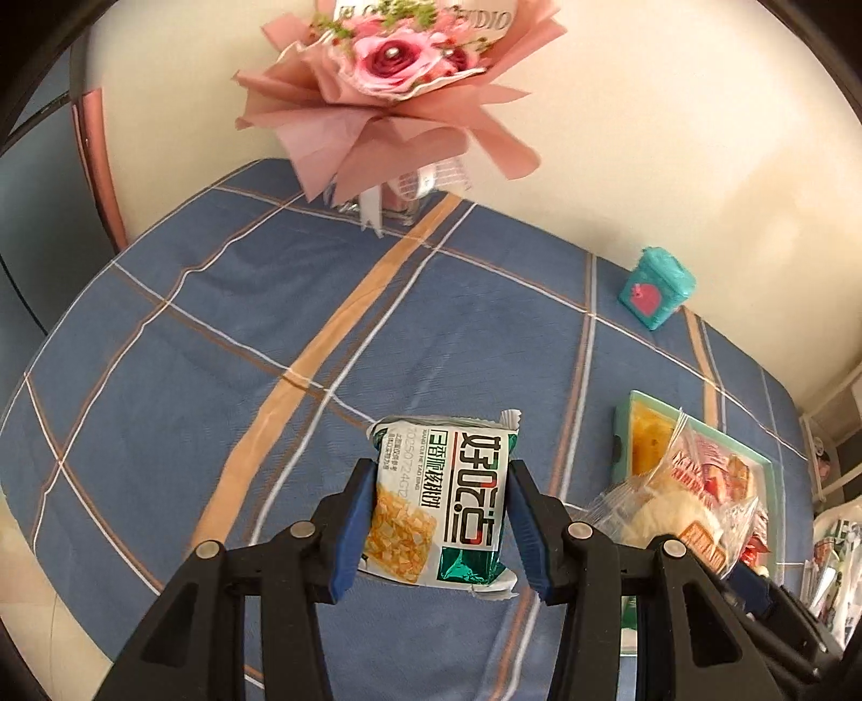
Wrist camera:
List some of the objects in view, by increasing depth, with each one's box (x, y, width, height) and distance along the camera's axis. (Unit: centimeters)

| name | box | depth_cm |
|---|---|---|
| clear plastic snack package | [359, 410, 161, 190] | 10.4 |
| teal tissue pack | [619, 247, 77, 83] | 33.5 |

